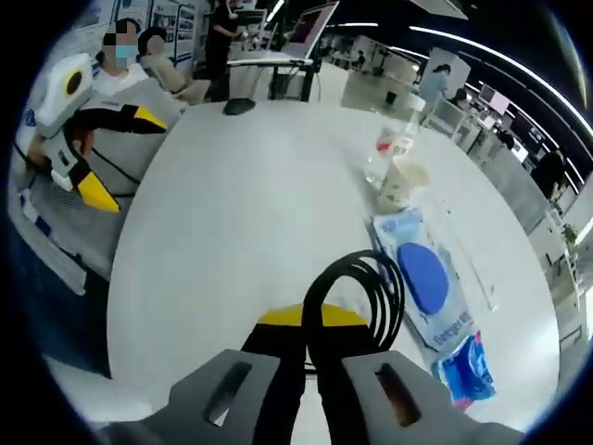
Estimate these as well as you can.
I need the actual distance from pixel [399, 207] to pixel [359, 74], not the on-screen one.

214.6 in

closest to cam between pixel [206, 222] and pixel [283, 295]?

Pixel [283, 295]

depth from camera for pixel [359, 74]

159.7 in

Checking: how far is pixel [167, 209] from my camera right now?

8.9 in

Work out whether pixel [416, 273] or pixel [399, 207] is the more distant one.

Pixel [399, 207]

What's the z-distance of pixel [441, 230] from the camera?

12.0 in

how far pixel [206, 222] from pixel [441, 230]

15.2 in

